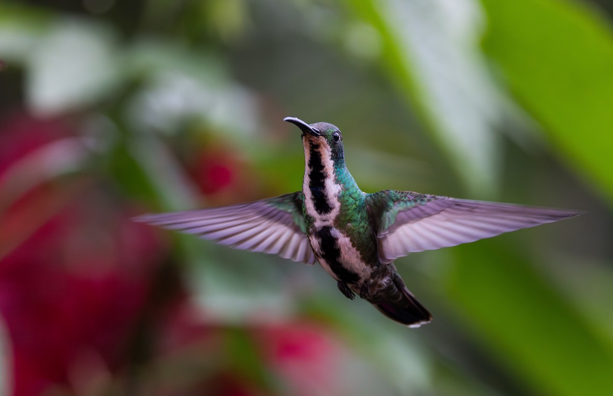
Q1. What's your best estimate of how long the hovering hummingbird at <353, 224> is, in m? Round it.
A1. 0.14

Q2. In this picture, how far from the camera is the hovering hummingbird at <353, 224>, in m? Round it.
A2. 0.32

